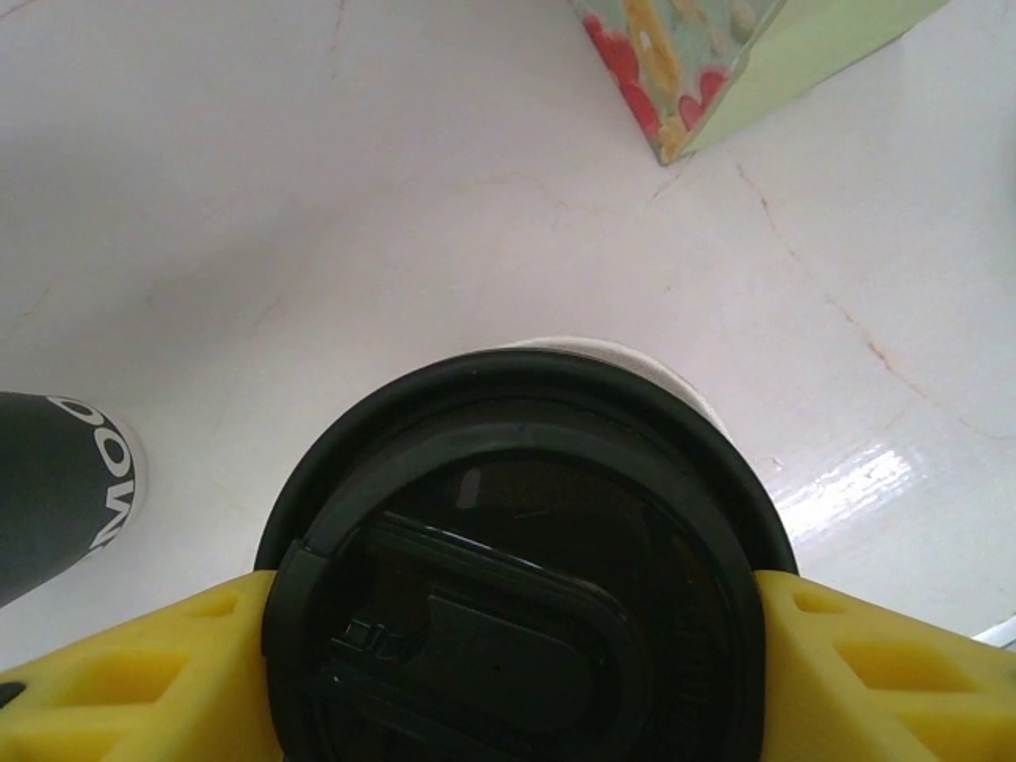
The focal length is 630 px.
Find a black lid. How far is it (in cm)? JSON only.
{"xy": [516, 546], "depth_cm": 8.6}
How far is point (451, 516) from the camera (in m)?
0.09
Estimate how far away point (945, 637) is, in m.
0.07
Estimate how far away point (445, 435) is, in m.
0.08
